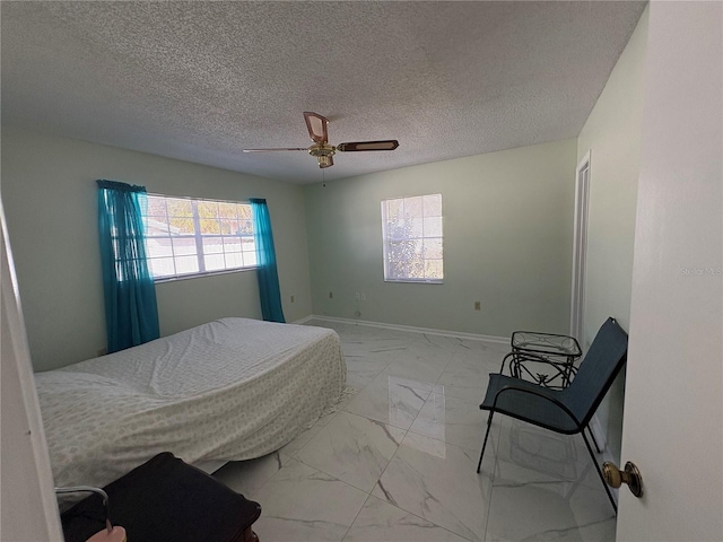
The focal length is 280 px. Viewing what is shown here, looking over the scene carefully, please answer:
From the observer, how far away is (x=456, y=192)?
12.1 feet

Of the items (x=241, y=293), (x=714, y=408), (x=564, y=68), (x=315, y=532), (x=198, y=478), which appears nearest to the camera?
(x=714, y=408)

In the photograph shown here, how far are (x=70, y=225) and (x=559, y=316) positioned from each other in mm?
5046

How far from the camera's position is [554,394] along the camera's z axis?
188 cm

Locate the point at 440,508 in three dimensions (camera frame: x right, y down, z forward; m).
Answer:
(0.41, 1.25, 1.48)

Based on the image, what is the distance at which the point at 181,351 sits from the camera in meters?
2.32

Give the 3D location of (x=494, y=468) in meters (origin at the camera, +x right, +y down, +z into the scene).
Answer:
(0.81, 1.20, 1.72)

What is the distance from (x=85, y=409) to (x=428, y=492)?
5.98ft

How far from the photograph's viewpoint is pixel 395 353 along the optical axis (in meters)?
3.49

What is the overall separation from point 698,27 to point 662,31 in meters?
0.15

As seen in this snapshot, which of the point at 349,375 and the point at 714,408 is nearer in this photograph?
the point at 714,408

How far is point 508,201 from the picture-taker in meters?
3.41

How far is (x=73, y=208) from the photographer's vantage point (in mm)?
2525

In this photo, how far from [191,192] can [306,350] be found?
2.52 m

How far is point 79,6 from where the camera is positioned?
1.17 metres

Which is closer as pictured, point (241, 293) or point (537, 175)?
point (537, 175)

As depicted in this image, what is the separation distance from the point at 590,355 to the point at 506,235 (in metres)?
2.00

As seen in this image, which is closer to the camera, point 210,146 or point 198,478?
point 198,478

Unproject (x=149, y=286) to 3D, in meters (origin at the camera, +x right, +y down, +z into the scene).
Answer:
(-2.19, 0.16, 2.92)

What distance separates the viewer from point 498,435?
2002 mm

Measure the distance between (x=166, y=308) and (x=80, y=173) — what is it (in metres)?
1.49

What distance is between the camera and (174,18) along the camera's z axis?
4.09 ft

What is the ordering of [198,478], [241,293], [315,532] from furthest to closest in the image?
[241,293], [315,532], [198,478]
